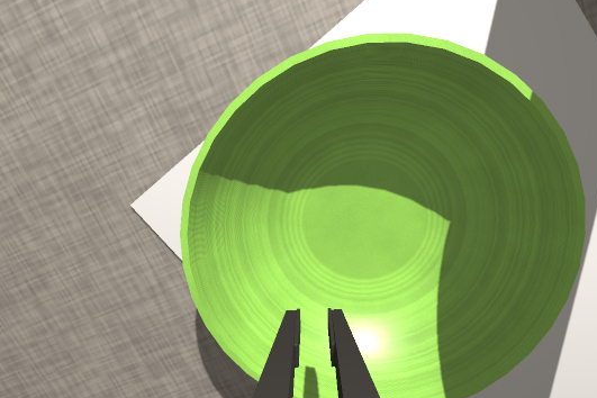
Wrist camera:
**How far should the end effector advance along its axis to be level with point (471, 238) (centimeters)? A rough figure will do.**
5 cm in the pointing direction.

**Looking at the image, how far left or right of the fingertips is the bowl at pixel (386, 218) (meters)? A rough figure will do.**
For the bowl at pixel (386, 218): 0.04 m right.

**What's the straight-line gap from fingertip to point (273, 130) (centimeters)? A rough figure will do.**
The gap is 8 cm.

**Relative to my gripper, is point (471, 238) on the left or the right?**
Point (471, 238)? right.

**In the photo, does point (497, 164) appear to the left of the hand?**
no

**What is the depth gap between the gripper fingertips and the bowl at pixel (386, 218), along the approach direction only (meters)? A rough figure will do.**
0.06 m.

